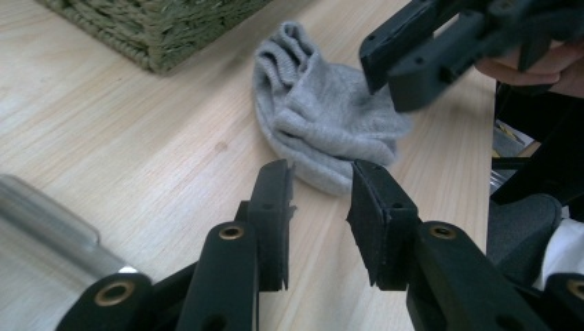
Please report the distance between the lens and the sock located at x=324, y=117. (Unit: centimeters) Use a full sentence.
The camera is separated from the sock located at x=324, y=117 by 13.8 cm.

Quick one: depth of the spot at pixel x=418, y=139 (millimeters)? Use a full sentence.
The spot at pixel x=418, y=139 appears at a camera distance of 199 mm.

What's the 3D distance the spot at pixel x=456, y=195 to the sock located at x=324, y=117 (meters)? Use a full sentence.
The distance separating the spot at pixel x=456, y=195 and the sock located at x=324, y=117 is roughly 0.105 m.

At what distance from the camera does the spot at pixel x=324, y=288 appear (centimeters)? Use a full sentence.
The spot at pixel x=324, y=288 appears at a camera distance of 12.6 cm.

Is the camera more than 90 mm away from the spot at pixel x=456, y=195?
yes

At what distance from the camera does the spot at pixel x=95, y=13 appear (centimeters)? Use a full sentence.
The spot at pixel x=95, y=13 lies at roughly 14.4 cm from the camera.

